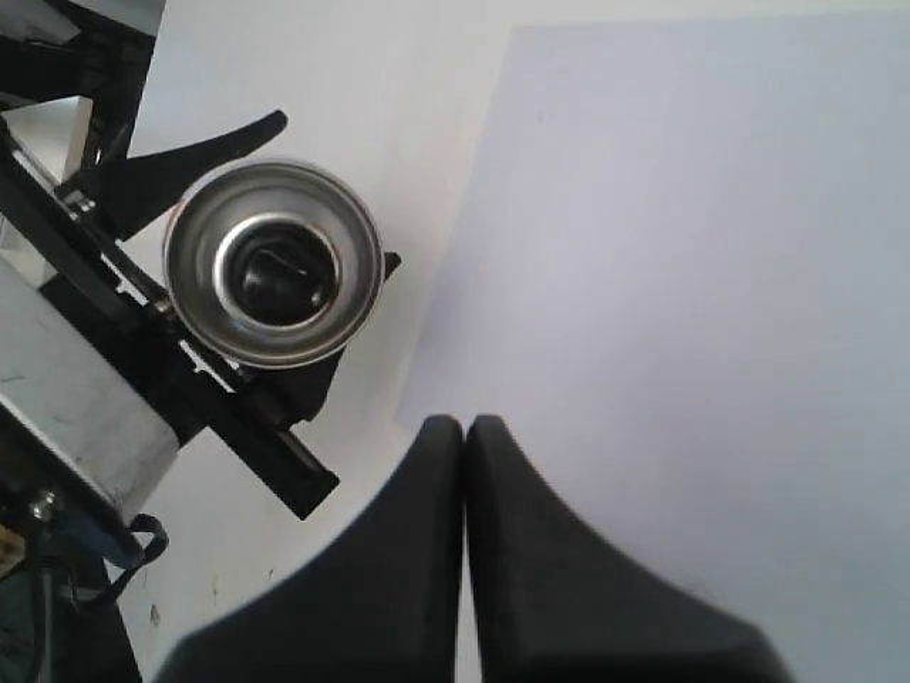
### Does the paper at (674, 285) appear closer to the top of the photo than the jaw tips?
Yes

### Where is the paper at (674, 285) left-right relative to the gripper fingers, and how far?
3.0in right

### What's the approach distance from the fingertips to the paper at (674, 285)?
Approximately 5.2in

